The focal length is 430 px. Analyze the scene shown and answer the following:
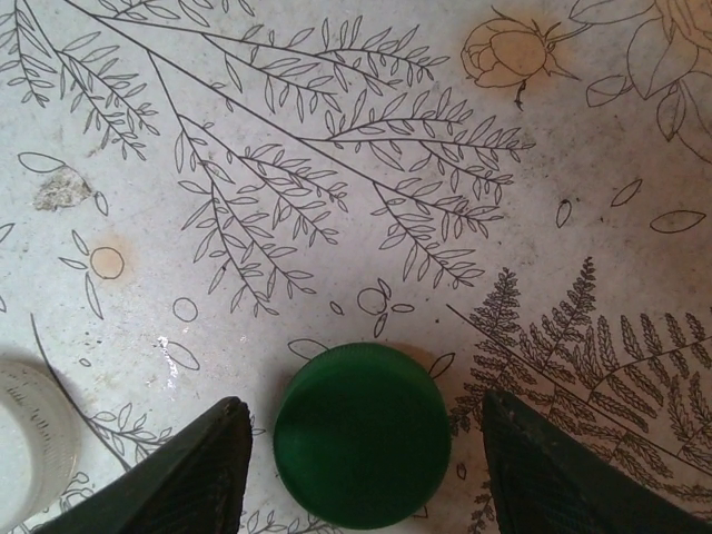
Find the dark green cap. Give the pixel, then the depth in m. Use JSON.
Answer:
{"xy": [362, 434], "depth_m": 0.094}

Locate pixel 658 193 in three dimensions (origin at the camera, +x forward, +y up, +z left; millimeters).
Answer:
(99, 18, -70)

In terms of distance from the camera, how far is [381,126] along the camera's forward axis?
3.97 inches

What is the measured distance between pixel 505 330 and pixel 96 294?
9.9 cm

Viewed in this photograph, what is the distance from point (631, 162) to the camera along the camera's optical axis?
0.326 feet

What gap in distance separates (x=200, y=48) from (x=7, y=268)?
7.2 cm

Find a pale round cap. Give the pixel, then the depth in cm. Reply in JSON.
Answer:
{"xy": [28, 434], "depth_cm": 10.1}

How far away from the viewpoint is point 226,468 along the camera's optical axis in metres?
0.081

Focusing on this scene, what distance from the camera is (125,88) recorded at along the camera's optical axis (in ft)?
0.336

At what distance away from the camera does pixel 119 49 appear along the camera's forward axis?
0.102m

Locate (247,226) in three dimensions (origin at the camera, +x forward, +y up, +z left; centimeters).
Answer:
(10.3, 1.1, 2.6)

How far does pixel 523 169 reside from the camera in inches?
3.94

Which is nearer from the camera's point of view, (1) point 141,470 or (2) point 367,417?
(1) point 141,470

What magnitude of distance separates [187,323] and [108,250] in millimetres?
26

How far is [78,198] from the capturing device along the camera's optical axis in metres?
0.104

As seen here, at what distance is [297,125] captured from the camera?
0.333 feet

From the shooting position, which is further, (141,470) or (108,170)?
(108,170)

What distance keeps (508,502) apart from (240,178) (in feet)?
0.293
